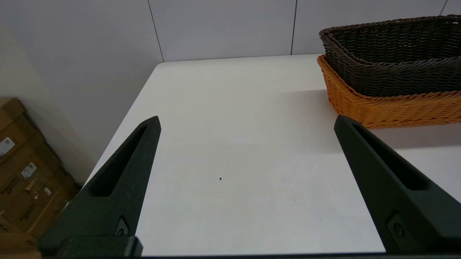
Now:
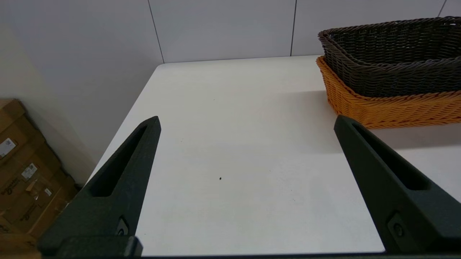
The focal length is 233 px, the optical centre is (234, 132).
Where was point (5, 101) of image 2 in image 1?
[5, 100]
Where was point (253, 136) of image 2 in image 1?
[253, 136]
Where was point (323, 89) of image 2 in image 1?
[324, 88]
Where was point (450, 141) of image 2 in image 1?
[452, 141]
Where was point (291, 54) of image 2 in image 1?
[291, 53]
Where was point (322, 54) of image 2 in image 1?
[323, 52]
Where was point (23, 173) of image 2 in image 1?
[22, 172]
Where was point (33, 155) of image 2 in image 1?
[32, 154]
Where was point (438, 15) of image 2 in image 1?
[440, 13]
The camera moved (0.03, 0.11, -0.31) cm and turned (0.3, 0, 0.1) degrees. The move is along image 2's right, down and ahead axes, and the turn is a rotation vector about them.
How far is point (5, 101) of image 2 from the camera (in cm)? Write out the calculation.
Match in image 1: (5, 100)
Lens distortion: small
With the camera's turn undone = (5, 100) rotated by (-0.3, 0, -0.1) degrees = (5, 102)
Shift in y = 102 - 101 = 1 px, too small to triangulate
Estimated depth ≈ 75.6 cm
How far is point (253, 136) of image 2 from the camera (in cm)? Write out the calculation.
Match in image 1: (253, 136)
Lens distortion: small
With the camera's turn undone = (253, 136) rotated by (-0.3, 0, -0.1) degrees = (253, 137)
Shift in y = 137 - 136 = 1 px, too small to triangulate
Estimated depth ≈ 43.7 cm
